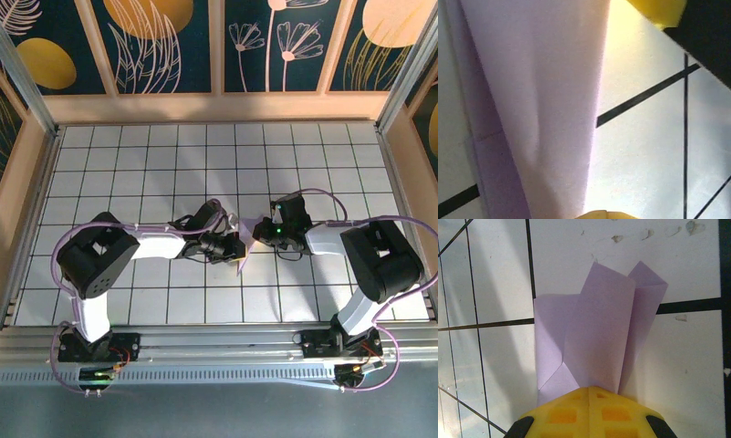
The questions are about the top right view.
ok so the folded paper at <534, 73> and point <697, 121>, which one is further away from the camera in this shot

point <697, 121>

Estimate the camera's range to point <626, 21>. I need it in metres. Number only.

0.116

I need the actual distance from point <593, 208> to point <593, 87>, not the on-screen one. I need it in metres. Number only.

0.051

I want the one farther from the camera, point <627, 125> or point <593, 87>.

point <627, 125>

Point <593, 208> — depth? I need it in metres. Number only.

0.127

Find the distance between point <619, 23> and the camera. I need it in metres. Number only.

0.114

